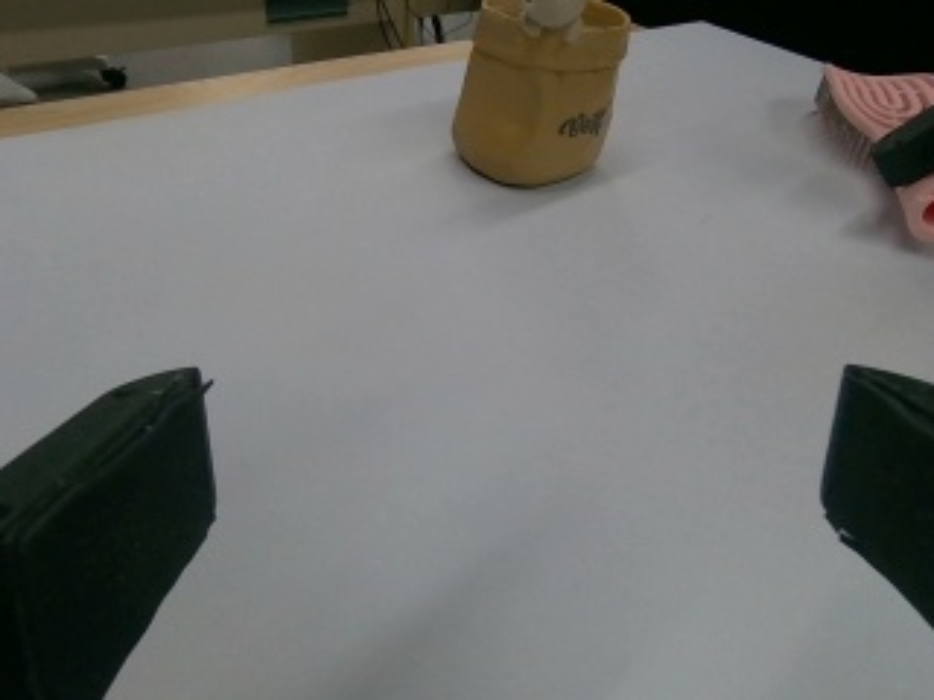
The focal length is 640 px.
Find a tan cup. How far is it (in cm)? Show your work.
Pixel: (532, 115)
Edge pixels: (464, 73), (612, 105)
Apparent span = √((612 − 464)² + (105 − 73)²) = 151 px
Actual span ≈ 7.7 cm
Distance = focal length × actual span ÷ apparent span = 640 × 7.7 ÷ 151 = 32.6 cm
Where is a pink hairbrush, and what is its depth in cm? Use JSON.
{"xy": [868, 103], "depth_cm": 39.1}
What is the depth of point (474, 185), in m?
0.331
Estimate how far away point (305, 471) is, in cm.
18.5
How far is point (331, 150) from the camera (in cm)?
34.7
